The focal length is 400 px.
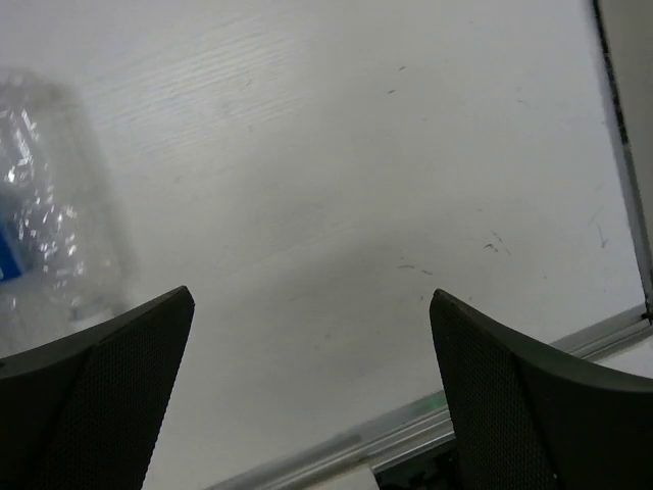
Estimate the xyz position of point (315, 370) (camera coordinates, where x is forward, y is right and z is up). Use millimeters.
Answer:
(398, -11, -118)

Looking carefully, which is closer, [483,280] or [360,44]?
[360,44]

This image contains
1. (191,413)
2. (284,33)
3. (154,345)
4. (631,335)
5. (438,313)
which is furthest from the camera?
(631,335)

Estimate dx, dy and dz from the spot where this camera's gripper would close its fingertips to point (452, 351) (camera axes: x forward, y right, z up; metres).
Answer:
(-0.027, 0.045, -0.014)

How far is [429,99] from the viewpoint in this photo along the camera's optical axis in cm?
35.9

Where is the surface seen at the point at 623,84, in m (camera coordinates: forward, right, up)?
(0.373, 0.281, 0.158)

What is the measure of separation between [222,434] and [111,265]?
0.649 feet

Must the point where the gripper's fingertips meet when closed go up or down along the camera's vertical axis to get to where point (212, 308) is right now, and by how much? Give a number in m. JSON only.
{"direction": "down", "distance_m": 0.037}

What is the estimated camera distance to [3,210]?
333mm

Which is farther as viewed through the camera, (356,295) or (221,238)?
(356,295)

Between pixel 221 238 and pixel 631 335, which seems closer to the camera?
pixel 221 238

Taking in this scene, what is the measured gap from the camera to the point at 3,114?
320 millimetres

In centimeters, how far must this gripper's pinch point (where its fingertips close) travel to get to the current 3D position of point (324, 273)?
23.0

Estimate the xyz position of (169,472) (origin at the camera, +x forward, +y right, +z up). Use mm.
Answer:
(401, -159, -224)

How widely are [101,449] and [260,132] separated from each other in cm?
29.6

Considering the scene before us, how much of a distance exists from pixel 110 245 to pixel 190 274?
7.2cm

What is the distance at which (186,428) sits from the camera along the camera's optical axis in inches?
15.50

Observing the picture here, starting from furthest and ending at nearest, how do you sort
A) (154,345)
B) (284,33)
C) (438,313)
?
(284,33)
(438,313)
(154,345)

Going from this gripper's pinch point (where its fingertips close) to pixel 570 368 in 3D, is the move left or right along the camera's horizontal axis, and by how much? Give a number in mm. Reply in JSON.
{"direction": "right", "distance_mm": 54}

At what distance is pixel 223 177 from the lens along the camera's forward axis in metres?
0.35

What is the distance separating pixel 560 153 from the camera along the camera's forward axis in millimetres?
385

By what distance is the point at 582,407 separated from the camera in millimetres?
61

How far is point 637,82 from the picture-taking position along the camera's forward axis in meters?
0.37

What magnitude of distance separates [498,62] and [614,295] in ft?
0.90

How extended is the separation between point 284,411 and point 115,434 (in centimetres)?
32.8

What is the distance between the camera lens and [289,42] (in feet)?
1.10

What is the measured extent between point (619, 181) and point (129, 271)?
0.48 metres
